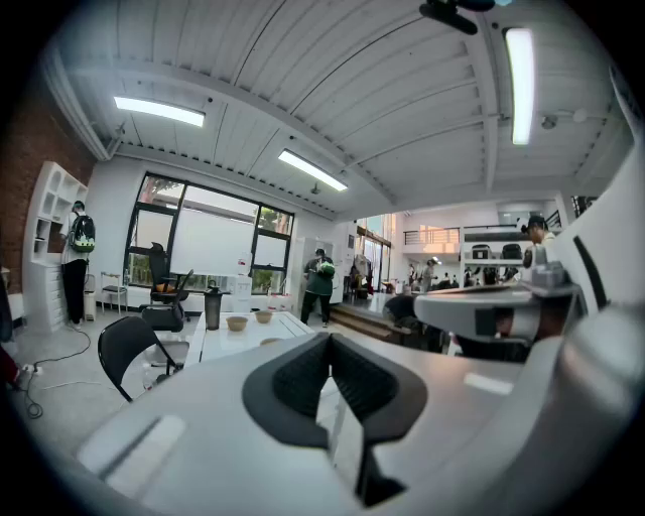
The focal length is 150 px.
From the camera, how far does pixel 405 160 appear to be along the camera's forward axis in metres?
2.015

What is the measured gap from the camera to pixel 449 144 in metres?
1.453

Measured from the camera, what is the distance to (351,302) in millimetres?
4296

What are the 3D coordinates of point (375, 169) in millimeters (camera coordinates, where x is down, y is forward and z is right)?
(-1527, 2380, 852)

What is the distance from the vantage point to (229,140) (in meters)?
1.766

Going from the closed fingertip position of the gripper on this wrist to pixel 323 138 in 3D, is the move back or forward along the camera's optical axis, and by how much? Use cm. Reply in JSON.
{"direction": "forward", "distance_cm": 165.1}

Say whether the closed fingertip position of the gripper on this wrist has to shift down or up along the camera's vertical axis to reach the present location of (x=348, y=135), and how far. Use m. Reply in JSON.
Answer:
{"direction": "up", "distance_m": 1.702}

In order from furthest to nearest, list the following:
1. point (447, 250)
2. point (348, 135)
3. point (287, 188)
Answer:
point (447, 250)
point (287, 188)
point (348, 135)

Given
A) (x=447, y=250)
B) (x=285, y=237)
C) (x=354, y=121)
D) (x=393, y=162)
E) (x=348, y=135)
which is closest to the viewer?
(x=354, y=121)

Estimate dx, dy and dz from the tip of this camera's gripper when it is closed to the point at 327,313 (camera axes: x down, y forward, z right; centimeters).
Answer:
(116.9, 300.2, -0.2)

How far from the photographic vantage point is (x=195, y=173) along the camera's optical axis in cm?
222.5

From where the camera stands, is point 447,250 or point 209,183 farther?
point 447,250

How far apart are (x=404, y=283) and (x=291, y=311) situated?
17.059ft

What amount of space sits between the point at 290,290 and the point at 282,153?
9.514 feet

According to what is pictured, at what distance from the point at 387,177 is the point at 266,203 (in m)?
2.822

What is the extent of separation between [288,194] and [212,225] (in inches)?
75.26

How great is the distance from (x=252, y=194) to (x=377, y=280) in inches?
218.99

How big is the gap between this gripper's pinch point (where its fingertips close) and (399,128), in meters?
2.332

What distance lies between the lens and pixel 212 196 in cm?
268.8

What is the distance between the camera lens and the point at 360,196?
3.406 m

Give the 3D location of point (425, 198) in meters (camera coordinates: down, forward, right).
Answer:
(-1.211, 2.684, 2.036)

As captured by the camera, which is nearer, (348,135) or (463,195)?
(348,135)

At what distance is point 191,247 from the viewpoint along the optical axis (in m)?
2.470

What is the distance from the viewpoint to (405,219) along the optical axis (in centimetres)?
642.3

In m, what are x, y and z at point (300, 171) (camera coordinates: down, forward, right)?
(-1.648, 2.690, -0.502)

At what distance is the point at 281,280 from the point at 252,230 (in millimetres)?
1507

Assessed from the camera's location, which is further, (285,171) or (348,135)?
(285,171)
